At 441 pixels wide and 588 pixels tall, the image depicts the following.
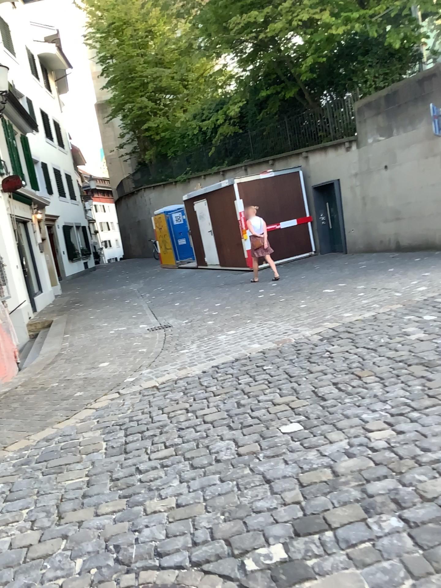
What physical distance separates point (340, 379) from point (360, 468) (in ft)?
4.75

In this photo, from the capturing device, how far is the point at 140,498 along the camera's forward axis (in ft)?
8.41

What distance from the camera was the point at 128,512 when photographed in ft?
8.00

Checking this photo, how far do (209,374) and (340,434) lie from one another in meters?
1.94

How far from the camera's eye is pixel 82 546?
219 centimetres

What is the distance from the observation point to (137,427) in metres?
3.62

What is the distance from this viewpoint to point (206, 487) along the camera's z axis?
2.56m

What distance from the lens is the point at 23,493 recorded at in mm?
2846

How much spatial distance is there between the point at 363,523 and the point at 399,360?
2.22 meters

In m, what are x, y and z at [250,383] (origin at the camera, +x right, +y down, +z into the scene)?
(0.26, 0.82, 4.14)

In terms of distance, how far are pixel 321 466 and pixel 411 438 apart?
0.52 m

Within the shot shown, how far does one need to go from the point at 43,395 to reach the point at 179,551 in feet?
10.5

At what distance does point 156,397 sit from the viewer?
4.25 metres

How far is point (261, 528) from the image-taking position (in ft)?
6.82

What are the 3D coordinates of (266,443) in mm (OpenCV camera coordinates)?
(284, 940, 2941)

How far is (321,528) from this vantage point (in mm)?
2002

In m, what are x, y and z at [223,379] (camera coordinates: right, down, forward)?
(0.03, 0.83, 4.41)
